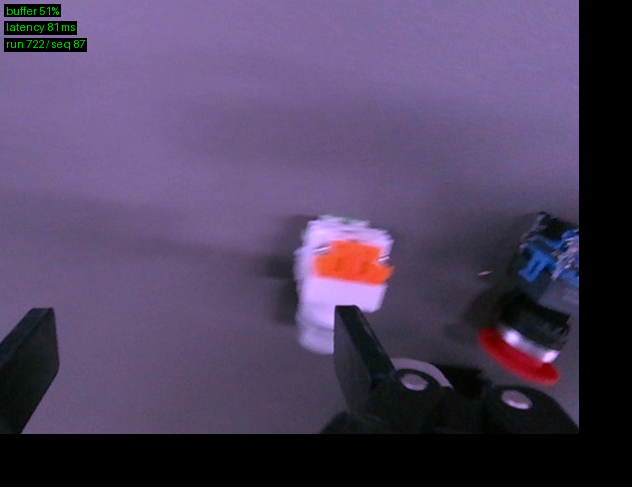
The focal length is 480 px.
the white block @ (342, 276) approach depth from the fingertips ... 0.057 m
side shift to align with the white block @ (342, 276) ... right 0.064 m
